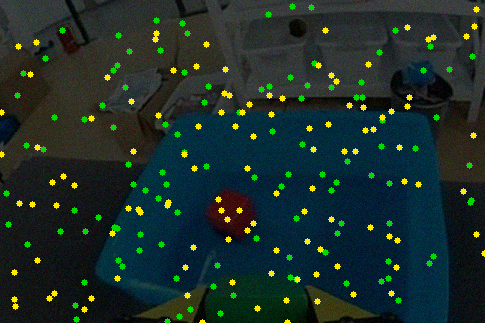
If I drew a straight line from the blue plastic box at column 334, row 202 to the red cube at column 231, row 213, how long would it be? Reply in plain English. Measured in 3D, the distance from the blue plastic box at column 334, row 202 to the red cube at column 231, row 213 is 8.9cm.
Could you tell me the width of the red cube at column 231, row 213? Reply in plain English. For the red cube at column 231, row 213, the width is 3.8cm.
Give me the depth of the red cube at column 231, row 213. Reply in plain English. The distance from the camera to the red cube at column 231, row 213 is 25.6cm.
